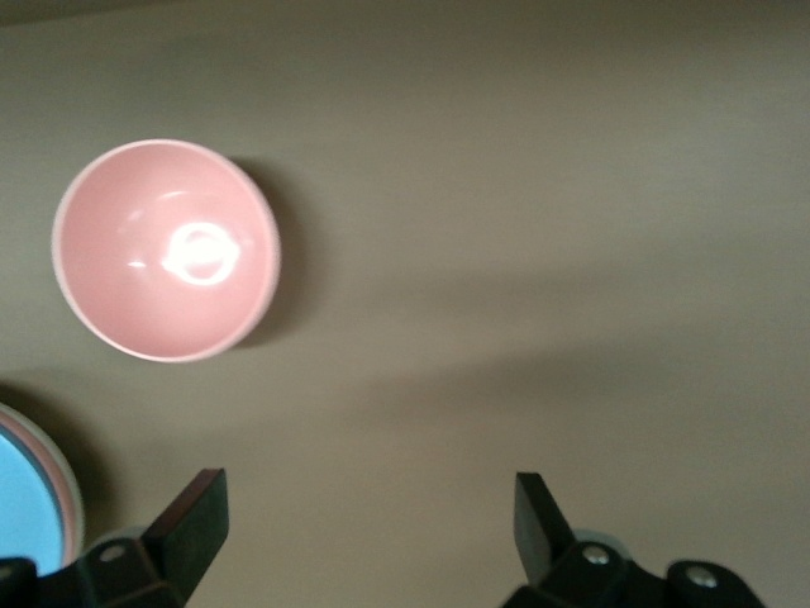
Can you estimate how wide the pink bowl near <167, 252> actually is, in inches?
roughly 5.5 inches
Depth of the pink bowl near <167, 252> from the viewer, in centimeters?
That's 33.6 centimeters.
